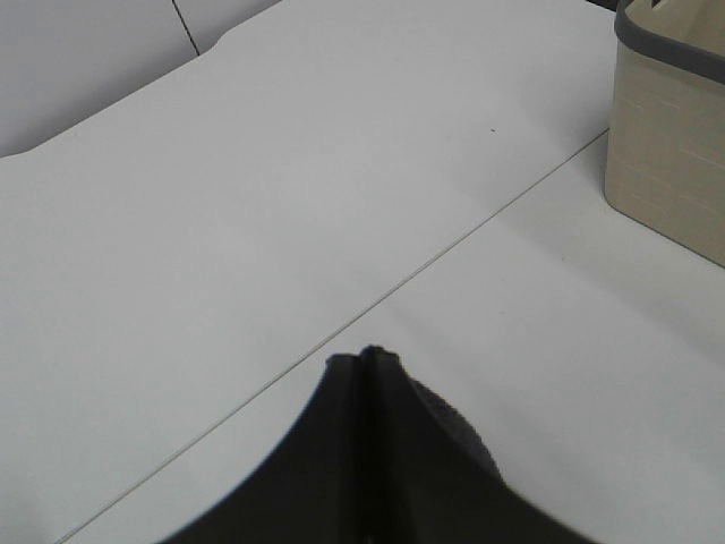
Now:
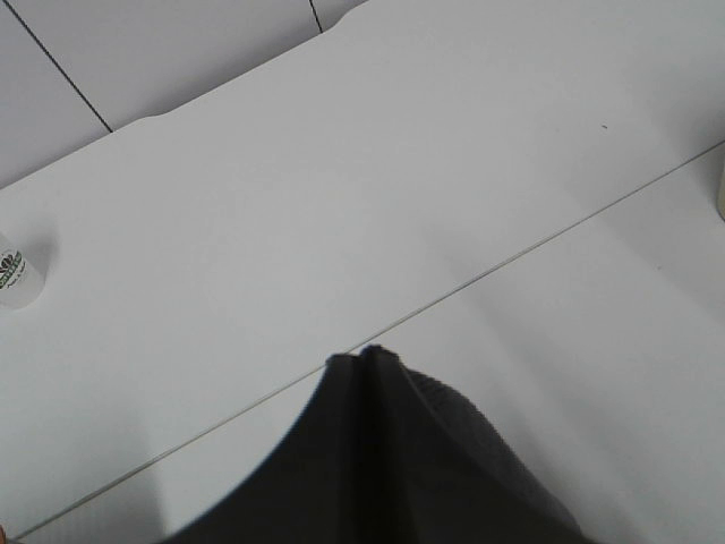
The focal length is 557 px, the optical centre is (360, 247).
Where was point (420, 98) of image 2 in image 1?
[311, 114]
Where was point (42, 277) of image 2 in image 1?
out of view
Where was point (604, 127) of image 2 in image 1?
[492, 130]
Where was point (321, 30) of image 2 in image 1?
[197, 52]
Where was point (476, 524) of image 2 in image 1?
on the gripper
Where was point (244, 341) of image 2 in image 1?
[147, 393]
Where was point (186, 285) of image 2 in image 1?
[71, 339]
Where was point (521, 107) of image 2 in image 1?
[412, 116]
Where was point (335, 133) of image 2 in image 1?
[226, 156]
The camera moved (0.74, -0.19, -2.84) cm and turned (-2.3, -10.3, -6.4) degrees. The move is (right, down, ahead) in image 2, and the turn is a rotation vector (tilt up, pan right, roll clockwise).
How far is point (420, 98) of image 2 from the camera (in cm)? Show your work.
In image 1: (311, 114)
Lens distortion: small
With the camera's turn undone = (311, 114) rotated by (2.3, 10.3, 6.4) degrees = (428, 91)
Shift in x = 428 - 420 = 8 px, too small to triangulate
Estimated depth ≈ 78.1 cm
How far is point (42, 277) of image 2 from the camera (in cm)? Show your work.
In image 1: out of view, so can't triangulate
Estimated depth ≈ 77.7 cm
